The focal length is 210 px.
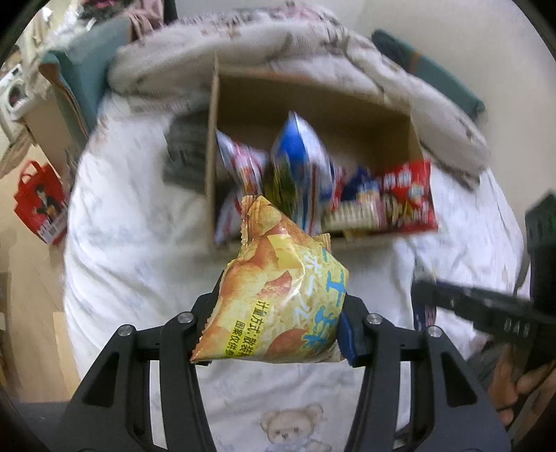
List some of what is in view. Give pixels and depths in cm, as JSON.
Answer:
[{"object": "yellow chip bag", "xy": [278, 296], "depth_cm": 7.2}, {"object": "cardboard box", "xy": [210, 156], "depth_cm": 16.7}, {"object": "white floral bedsheet", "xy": [132, 250], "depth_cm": 21.7}]

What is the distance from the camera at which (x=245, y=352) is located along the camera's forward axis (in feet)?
0.206

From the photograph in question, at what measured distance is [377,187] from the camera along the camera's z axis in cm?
27.1

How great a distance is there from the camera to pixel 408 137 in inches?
10.24

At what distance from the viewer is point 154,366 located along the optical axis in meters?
0.163

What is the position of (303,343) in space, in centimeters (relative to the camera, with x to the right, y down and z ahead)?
(0.9, 4.6, 7.2)

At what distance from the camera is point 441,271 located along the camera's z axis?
10.89 inches

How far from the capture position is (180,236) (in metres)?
0.242

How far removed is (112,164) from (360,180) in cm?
38.9

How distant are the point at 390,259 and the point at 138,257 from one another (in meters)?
0.344

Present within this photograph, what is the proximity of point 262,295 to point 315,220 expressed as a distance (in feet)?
0.463

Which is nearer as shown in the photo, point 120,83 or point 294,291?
point 294,291

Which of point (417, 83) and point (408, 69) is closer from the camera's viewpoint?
point (417, 83)

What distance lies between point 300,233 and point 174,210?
21.9 cm

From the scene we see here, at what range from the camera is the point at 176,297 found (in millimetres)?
206

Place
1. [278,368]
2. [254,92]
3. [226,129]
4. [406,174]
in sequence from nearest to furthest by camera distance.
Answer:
1. [278,368]
2. [254,92]
3. [406,174]
4. [226,129]

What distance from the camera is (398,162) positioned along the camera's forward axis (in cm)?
29.0

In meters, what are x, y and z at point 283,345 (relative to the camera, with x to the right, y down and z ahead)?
(0.001, 0.044, 0.068)
